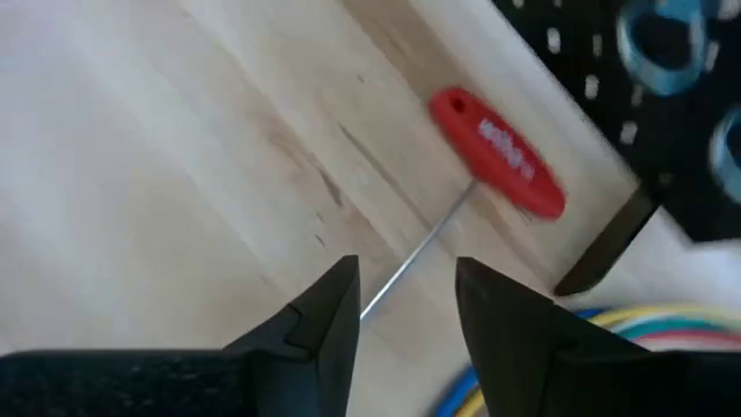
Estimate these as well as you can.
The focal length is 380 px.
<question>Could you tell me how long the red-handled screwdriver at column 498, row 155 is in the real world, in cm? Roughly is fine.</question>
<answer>8 centimeters</answer>
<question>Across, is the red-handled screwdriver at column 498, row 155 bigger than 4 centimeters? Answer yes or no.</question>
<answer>no</answer>
